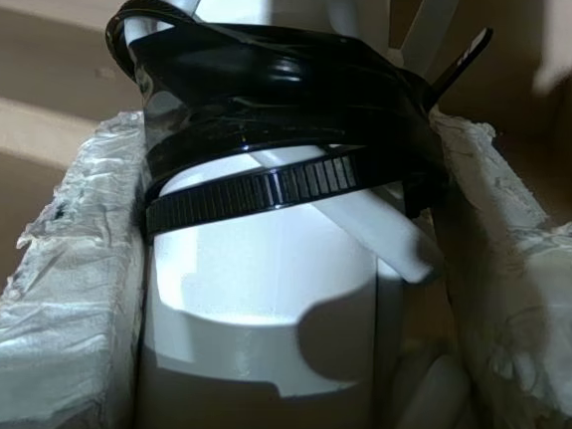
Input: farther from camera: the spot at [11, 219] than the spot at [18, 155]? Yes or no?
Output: no
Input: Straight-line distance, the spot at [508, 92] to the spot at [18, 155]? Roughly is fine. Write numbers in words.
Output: eight inches
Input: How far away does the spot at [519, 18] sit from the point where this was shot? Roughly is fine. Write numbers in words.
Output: eleven inches
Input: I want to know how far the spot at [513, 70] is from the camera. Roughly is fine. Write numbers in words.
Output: eleven inches
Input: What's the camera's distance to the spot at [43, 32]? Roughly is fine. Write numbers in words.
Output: twelve inches
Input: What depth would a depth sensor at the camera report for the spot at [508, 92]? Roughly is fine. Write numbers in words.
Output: eleven inches
